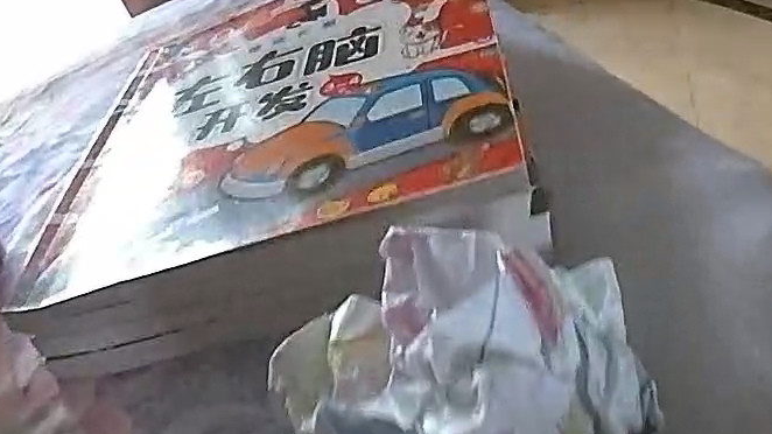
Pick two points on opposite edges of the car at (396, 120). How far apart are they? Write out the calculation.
True size: about 7.7 cm
Endpoints: (223, 177), (498, 87)
Apparent size = sqrt((498 - 223)^2 + (177 - 87)^2) = 289 px
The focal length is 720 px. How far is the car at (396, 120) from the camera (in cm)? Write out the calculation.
Depth = focal length * true size / apparent size = 720 * 7.7 / 289 = 19.2 cm
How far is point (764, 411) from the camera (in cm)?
11.7
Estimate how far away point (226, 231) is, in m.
0.169
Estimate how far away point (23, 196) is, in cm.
29.6
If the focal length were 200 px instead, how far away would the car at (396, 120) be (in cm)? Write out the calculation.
Depth = focal length * true size / apparent size = 200 * 7.7 / 289 = 5.3 cm
